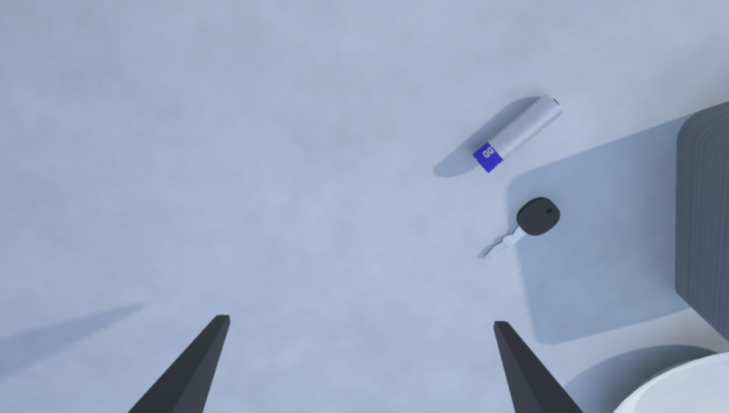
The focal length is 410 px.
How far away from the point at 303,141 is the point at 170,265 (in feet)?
0.422

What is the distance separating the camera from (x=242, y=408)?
1.129 feet

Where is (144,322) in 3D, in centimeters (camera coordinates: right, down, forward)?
(-16.1, 8.5, 29.7)

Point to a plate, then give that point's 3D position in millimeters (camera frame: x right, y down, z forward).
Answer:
[683, 389], at (265, 152, 337)

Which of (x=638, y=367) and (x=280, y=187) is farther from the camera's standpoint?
(x=638, y=367)

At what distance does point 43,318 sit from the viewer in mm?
294

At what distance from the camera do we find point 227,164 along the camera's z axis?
0.240 m

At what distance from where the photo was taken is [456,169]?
24.4 cm

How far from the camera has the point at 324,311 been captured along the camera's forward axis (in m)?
0.295

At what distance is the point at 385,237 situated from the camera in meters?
0.266

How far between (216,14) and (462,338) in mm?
270

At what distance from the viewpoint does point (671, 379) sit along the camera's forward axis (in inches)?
13.01

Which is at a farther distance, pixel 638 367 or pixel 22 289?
pixel 638 367

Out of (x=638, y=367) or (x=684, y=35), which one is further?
(x=638, y=367)

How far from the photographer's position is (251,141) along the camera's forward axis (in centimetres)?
23.4

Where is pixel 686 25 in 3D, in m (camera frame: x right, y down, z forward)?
(0.166, -0.093, 0.209)

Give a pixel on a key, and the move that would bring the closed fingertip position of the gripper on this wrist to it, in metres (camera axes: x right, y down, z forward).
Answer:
(529, 224), offset (0.106, -0.033, 0.102)

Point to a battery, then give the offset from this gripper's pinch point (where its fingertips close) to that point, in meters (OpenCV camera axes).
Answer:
(517,132), offset (0.084, -0.085, 0.062)

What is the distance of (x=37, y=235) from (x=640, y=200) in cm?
38.5

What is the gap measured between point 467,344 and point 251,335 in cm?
16.5
